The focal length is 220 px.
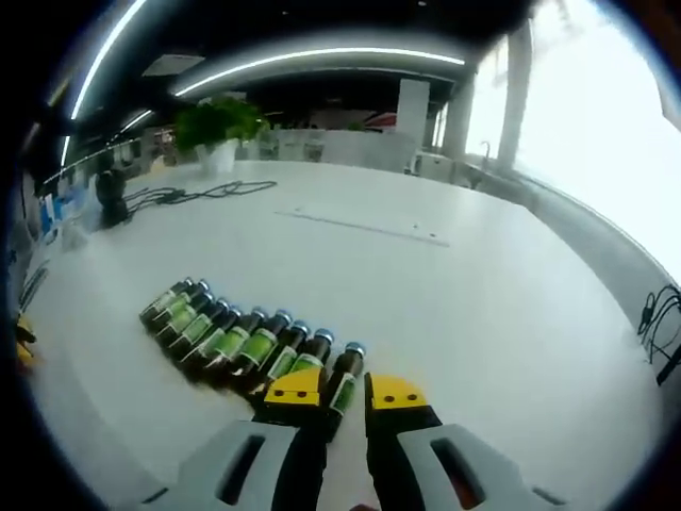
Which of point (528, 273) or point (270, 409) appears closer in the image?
point (270, 409)

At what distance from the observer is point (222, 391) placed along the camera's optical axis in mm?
111

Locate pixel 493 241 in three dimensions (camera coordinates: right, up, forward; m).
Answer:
(0.264, 0.037, 0.357)

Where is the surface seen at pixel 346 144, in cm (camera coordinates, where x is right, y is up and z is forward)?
(-2.5, 61.7, 107.6)

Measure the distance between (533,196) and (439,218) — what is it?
130.9 cm

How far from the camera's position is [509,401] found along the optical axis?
0.109 meters

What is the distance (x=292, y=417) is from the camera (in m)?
0.061

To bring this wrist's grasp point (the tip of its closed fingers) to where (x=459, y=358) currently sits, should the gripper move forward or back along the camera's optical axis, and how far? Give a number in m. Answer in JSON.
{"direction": "forward", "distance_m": 0.022}

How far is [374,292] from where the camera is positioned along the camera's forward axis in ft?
0.702

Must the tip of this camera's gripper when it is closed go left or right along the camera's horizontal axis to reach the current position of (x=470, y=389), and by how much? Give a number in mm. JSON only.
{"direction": "right", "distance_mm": 74}

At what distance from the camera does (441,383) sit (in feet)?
0.428

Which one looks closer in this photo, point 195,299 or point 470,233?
point 195,299

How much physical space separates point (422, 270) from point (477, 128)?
3503mm

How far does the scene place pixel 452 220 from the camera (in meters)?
0.419

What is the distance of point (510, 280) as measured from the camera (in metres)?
0.247

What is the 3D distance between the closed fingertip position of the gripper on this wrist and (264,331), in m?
0.072

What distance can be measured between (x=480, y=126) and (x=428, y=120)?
82.12 inches

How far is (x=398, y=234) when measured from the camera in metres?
0.334

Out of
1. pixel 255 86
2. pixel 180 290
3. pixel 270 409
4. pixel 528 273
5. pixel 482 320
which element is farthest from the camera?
pixel 255 86

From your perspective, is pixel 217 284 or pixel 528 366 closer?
pixel 528 366

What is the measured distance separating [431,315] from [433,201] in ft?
1.363

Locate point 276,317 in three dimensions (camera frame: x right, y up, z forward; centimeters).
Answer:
(-5.5, -4.2, 15.5)

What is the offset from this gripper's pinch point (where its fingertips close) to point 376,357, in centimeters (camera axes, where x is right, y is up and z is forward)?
(0.7, -1.4, 2.3)

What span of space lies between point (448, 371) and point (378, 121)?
5.221 m

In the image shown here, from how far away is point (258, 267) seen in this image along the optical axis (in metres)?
0.233

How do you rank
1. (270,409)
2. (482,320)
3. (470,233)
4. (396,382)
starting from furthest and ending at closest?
(470,233) > (482,320) > (396,382) > (270,409)

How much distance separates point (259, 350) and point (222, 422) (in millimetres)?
56
